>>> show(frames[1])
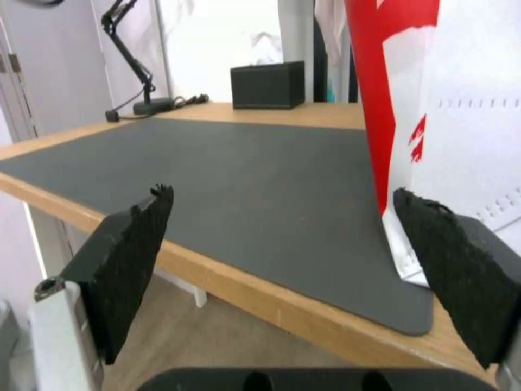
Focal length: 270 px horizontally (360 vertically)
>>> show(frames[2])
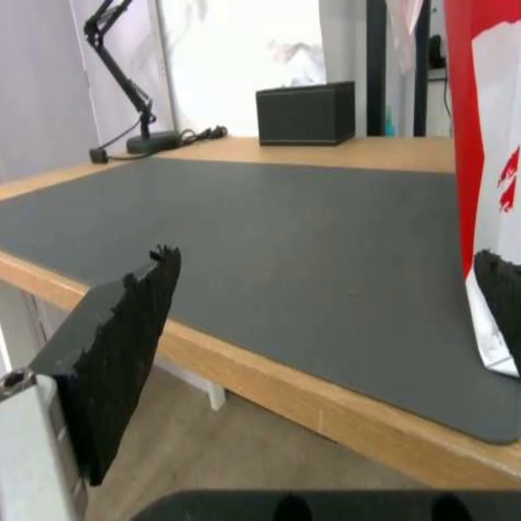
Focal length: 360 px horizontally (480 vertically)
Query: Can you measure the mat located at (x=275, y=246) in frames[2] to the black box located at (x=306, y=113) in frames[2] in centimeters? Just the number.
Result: 45.1
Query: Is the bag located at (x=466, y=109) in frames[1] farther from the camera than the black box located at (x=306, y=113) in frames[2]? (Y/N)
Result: N
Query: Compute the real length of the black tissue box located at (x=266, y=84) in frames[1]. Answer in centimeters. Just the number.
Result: 22.7
